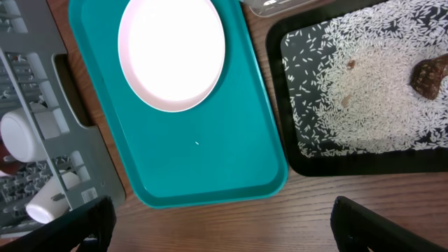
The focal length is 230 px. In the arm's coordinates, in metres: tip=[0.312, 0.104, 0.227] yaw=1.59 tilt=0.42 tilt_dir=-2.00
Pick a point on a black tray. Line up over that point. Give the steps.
Black tray: pixel (411, 161)
Going straight down, the gripper lands at: (287, 111)
Gap right in the image: about 0.142 m
Gap up in the image: about -0.046 m
Image right, in the arm's axes = (cos(yaw), sin(yaw)) = (cos(1.59), sin(1.59)) = (-0.019, 1.000)
Image up, in the arm's axes = (-sin(yaw), cos(yaw)) = (-1.000, -0.019)
Move = gap right * image right + gap up * image up = 0.142 * (-0.019, 1.000) + (-0.046) * (-1.000, -0.019) = (0.043, 0.143) m
Goal = tip + move = (0.312, 0.104) + (0.043, 0.143) = (0.355, 0.247) m
Length of the move = sqrt(0.043^2 + 0.143^2) = 0.149 m
Lined up before moving (within 0.02 m)? 0.149 >= 0.02, so no
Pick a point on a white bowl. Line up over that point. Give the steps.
White bowl: pixel (171, 39)
Going straight down, the gripper lands at: (287, 111)
Gap right in the image: about -0.176 m
Gap up in the image: about 0.097 m
Image right, in the arm's axes = (cos(yaw), sin(yaw)) = (cos(1.59), sin(1.59)) = (-0.019, 1.000)
Image up, in the arm's axes = (-sin(yaw), cos(yaw)) = (-1.000, -0.019)
Move = gap right * image right + gap up * image up = -0.176 * (-0.019, 1.000) + 0.097 * (-1.000, -0.019) = (-0.094, -0.178) m
Goal = tip + move = (0.312, 0.104) + (-0.094, -0.178) = (0.218, -0.074) m
Length of the move = sqrt((-0.094)^2 + (-0.178)^2) = 0.201 m
Lined up before moving (within 0.02 m)? 0.201 >= 0.02, so no
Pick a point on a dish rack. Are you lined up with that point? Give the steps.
Dish rack: pixel (36, 81)
Going straight down, the gripper lands at: (287, 111)
Gap right in the image: about -0.410 m
Gap up in the image: about 0.033 m
Image right, in the arm's axes = (cos(yaw), sin(yaw)) = (cos(1.59), sin(1.59)) = (-0.019, 1.000)
Image up, in the arm's axes = (-sin(yaw), cos(yaw)) = (-1.000, -0.019)
Move = gap right * image right + gap up * image up = -0.410 * (-0.019, 1.000) + 0.033 * (-1.000, -0.019) = (-0.025, -0.411) m
Goal = tip + move = (0.312, 0.104) + (-0.025, -0.411) = (0.287, -0.307) m
Length of the move = sqrt((-0.025)^2 + (-0.411)^2) = 0.412 m
Lined up (within 0.02 m)? 0.412 >= 0.02, so no
